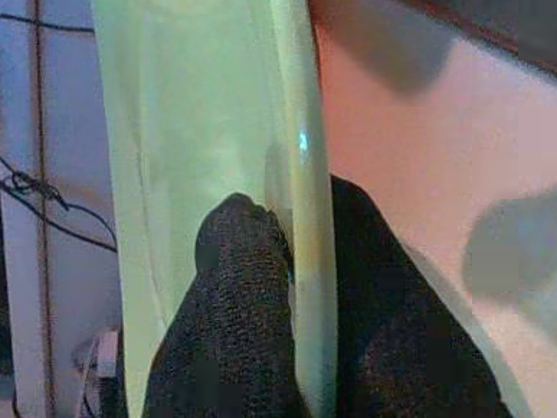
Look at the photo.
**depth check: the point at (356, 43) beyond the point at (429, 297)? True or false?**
True.

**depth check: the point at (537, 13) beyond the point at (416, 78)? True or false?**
False.

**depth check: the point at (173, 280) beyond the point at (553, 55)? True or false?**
True.

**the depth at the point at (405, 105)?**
Around 212 mm.

